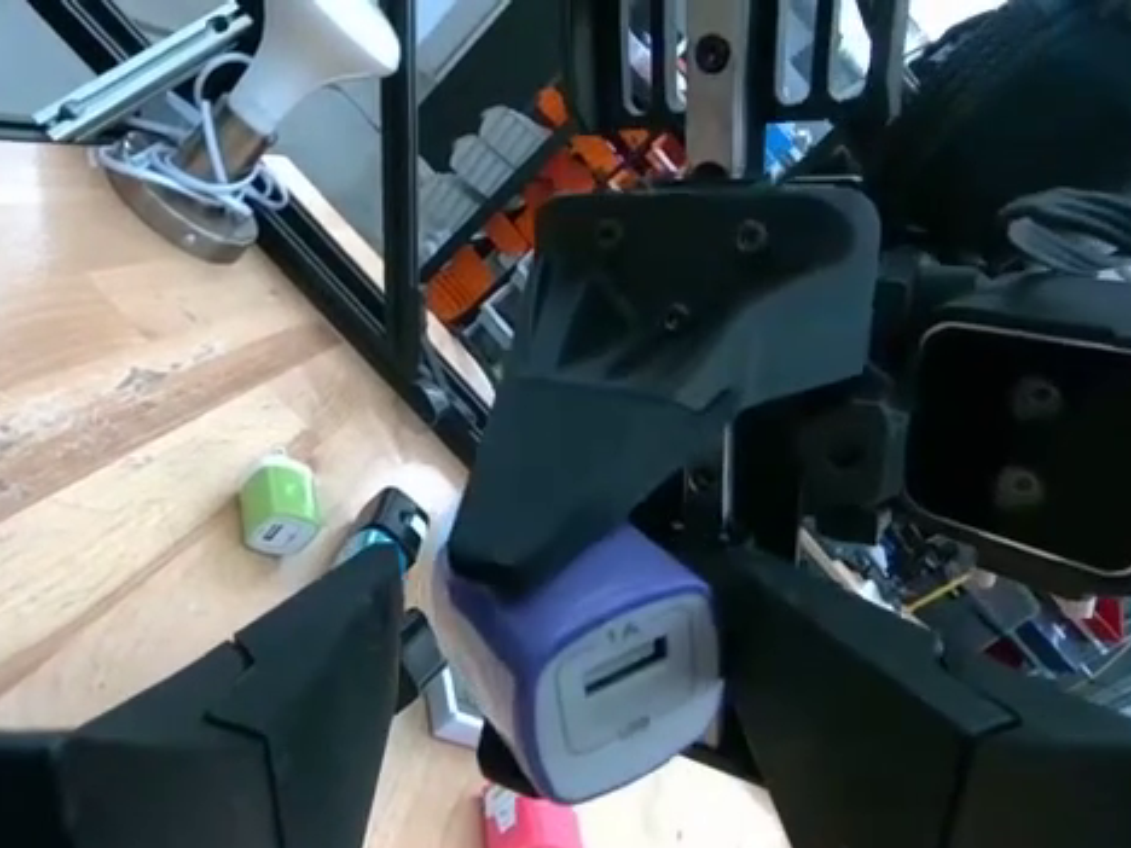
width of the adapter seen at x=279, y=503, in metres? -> 0.035 metres.
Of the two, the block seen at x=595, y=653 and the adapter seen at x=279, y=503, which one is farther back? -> The adapter.
